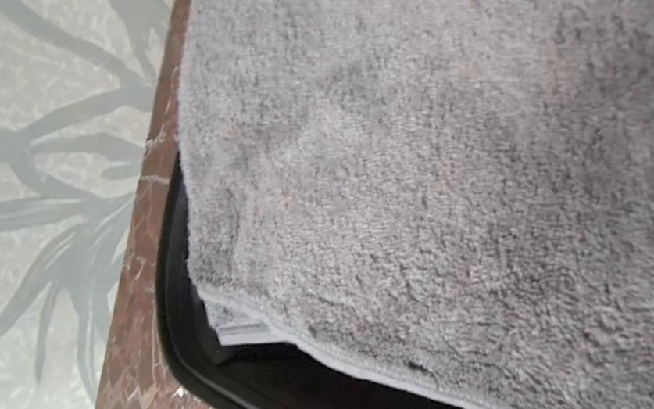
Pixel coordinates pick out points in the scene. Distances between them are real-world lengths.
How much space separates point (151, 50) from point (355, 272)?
661 millimetres

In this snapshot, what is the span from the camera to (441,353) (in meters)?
0.197

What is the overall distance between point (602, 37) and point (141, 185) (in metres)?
0.647

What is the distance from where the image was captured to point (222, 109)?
0.332 m

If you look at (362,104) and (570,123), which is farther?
(362,104)

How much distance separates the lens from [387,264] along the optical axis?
0.222 meters

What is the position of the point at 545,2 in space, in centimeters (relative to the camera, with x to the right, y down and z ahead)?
(7.8, -6.8, 17.6)

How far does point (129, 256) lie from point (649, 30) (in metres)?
0.671

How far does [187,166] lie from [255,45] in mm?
83

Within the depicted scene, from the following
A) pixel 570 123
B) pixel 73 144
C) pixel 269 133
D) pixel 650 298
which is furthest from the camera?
pixel 73 144

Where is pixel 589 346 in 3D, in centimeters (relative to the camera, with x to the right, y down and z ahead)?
(8.1, 4.2, 15.1)

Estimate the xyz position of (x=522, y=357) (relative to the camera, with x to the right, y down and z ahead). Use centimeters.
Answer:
(6.6, 4.9, 17.0)

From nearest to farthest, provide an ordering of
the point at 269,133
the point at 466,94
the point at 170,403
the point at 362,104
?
1. the point at 466,94
2. the point at 362,104
3. the point at 269,133
4. the point at 170,403

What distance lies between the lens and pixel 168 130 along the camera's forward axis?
0.696 meters

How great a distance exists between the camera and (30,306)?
74.4cm

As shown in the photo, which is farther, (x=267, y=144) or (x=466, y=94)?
(x=267, y=144)

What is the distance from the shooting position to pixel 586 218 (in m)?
0.155

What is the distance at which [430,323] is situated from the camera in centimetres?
20.2

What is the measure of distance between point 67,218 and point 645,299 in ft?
2.426

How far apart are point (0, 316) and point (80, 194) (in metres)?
0.152

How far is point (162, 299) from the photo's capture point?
14.75 inches

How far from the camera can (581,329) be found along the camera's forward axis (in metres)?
0.154

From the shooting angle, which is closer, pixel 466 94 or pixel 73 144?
pixel 466 94
